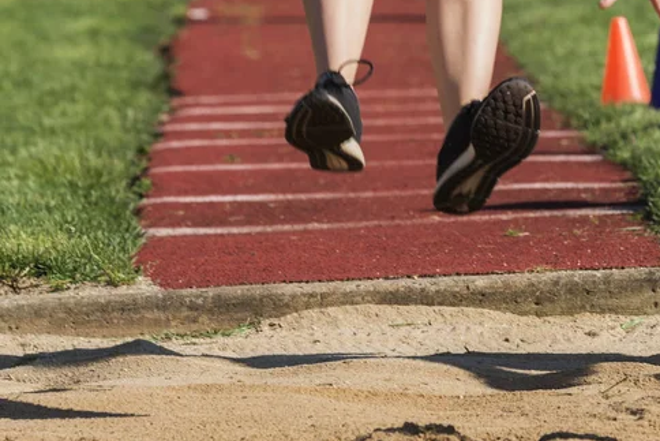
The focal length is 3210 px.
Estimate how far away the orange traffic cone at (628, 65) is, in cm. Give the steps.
Edges: (622, 16), (621, 103)
Physical size ≈ 38.2 cm
Size in pixels = √((622 − 621)² + (103 − 16)²) = 87 px
Depth = focal length × physical size / size in pixels = 3210 × 38.2 / 87 = 1409.4 cm
